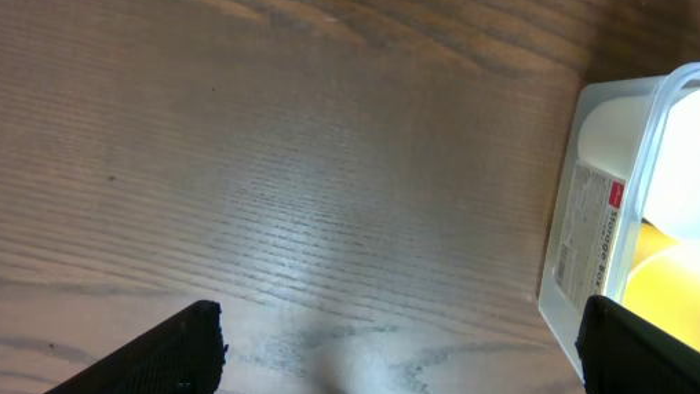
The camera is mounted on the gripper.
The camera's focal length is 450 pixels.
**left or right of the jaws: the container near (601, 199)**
right

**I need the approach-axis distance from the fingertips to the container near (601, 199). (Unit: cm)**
13.4

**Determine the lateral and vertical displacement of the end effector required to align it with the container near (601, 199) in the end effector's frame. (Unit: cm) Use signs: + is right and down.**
11.2, 4.9

